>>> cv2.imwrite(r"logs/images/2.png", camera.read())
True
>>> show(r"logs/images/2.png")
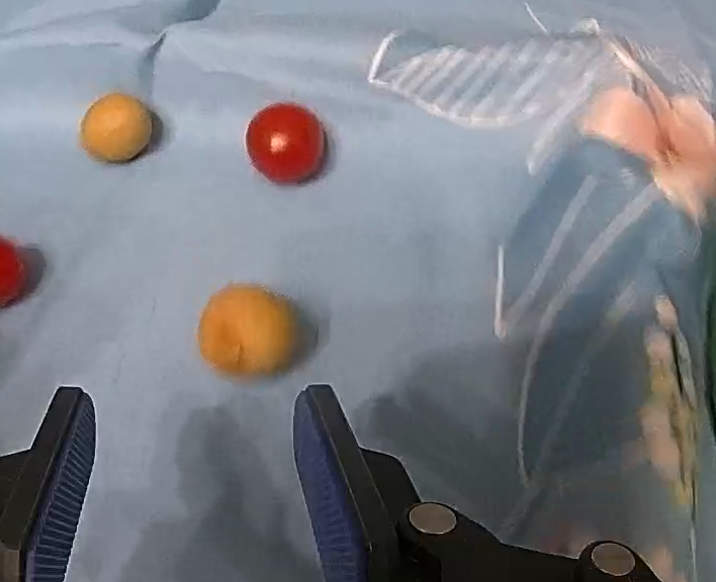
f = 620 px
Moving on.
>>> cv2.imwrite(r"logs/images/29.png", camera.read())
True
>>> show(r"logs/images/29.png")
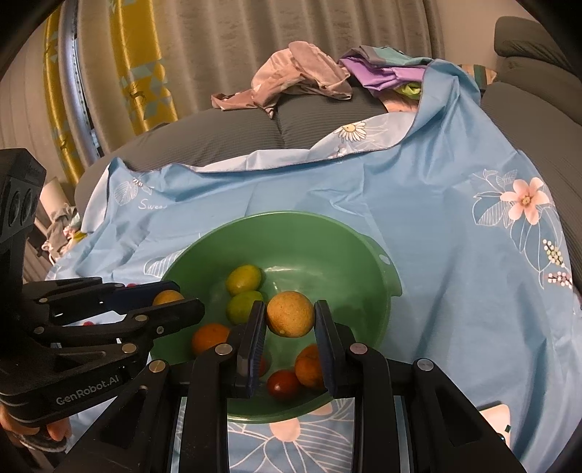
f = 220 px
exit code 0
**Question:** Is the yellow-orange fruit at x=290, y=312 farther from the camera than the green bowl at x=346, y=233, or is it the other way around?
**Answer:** the green bowl

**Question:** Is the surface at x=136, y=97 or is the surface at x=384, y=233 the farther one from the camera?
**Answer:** the surface at x=136, y=97

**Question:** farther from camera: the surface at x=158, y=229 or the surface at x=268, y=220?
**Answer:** the surface at x=158, y=229

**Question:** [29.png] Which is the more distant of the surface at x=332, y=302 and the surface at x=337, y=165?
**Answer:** the surface at x=337, y=165

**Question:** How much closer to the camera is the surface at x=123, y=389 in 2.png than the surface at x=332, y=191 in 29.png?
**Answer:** 203 mm

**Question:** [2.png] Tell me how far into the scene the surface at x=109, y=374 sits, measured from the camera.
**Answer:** 169 mm

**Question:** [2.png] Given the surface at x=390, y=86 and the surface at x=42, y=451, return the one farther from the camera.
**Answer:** the surface at x=390, y=86

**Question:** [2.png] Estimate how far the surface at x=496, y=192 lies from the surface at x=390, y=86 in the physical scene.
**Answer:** 54 mm

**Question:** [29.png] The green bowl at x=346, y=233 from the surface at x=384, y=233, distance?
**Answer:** 138 mm

